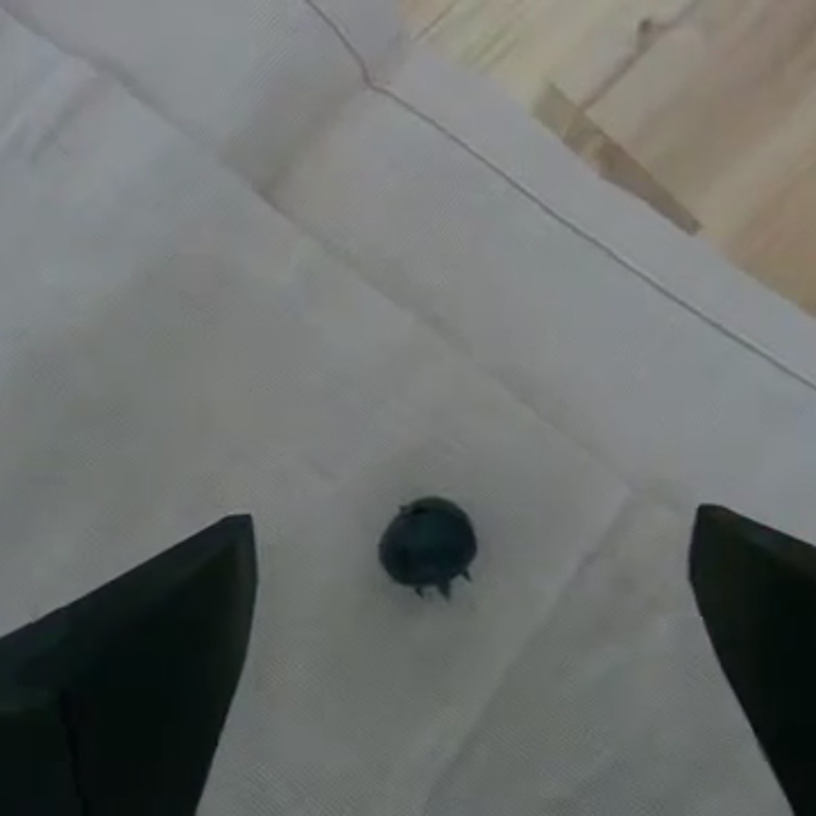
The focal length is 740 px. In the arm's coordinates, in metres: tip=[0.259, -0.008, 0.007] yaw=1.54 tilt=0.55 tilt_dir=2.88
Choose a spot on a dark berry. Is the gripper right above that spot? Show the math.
Dark berry: at (429, 545)
Where the gripper would land: (456, 543)
Error right in the image ≈ -0.004 m
Error up in the image ≈ 0.000 m
Image right, in the arm's axes = (cos(yaw), sin(yaw)) = (cos(1.54), sin(1.54)) = (0.031, 1.000)
Image up, in the arm's axes = (-sin(yaw), cos(yaw)) = (-1.000, 0.031)
Move = error right × image right + error up × image up = -0.004 × (0.031, 1.000) + 0.000 × (-1.000, 0.031) = (0.000, -0.004) m
Target = tip + move = (0.259, -0.008) + (0.000, -0.004) = (0.259, -0.012) m
Distance to move = √(0.000² + (-0.004)²) = 0.004 m
Lined up (within 0.02 m)? 0.004 < 0.02, so yes
